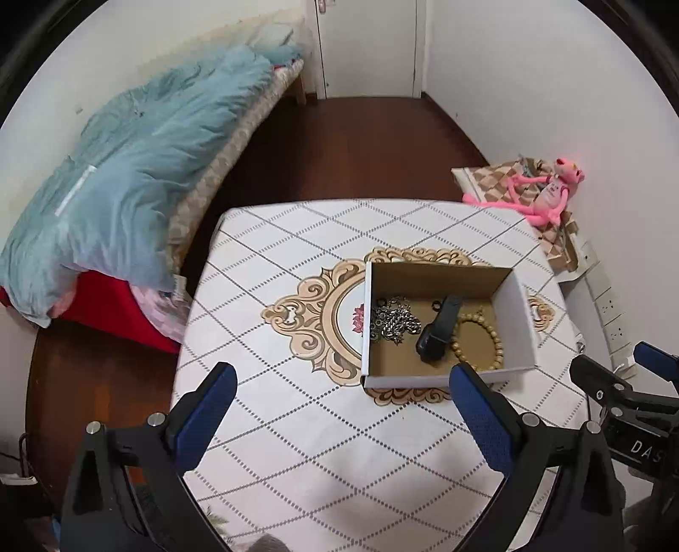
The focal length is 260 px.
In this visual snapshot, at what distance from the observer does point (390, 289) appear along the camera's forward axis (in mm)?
310

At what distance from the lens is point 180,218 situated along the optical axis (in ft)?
1.510

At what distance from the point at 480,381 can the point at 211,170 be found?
0.685 m

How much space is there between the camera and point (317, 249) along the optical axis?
0.373m

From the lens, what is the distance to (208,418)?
80 millimetres

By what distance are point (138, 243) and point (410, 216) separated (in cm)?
44.4

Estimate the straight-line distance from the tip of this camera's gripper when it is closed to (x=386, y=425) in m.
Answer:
0.167

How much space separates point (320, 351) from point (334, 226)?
19.5 centimetres

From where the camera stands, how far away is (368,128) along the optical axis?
1.481m

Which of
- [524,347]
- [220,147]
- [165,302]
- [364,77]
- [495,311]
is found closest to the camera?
[524,347]

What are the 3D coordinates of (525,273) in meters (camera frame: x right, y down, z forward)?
(0.284, -0.023, 0.330)

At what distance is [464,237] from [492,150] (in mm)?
1082

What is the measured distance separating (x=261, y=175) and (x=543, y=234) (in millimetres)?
1302

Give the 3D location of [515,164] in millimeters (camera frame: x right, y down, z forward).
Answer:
(663, -470, 746)

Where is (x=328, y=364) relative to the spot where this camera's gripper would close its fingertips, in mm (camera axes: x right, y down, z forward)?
(-14, 51, 156)

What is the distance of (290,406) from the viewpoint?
263 mm

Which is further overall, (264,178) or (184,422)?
(264,178)

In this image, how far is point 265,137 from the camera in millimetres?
1491

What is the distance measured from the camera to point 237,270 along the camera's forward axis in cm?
36.3

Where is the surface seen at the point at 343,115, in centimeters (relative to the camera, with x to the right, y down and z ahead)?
(1.3, -127.0, 161.3)

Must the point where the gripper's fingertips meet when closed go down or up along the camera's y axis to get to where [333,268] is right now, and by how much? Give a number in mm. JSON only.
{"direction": "up", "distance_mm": 62}

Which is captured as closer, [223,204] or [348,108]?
[223,204]

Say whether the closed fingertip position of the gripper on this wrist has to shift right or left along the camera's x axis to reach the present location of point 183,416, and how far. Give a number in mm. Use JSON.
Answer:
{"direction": "left", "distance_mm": 53}

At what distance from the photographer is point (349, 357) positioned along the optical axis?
29.0cm

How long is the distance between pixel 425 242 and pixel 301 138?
143.1 centimetres

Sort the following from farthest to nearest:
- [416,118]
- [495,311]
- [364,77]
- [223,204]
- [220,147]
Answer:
[364,77] > [416,118] > [223,204] > [220,147] > [495,311]

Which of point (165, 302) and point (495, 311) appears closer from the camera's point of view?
point (495, 311)
